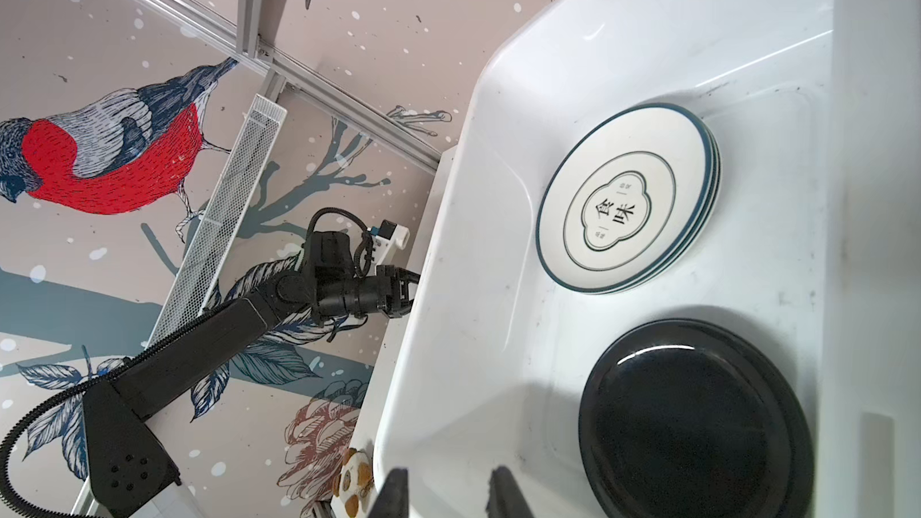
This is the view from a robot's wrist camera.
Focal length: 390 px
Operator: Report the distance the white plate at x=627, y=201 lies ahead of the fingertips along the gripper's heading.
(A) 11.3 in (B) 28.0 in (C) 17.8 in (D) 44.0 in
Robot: (A) 11.3 in
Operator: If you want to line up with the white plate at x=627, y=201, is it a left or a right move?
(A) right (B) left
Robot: (A) right
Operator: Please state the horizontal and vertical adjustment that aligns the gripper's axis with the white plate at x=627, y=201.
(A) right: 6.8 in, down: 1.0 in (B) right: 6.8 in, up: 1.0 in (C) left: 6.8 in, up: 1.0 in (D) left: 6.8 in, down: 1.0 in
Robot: (A) right: 6.8 in, down: 1.0 in
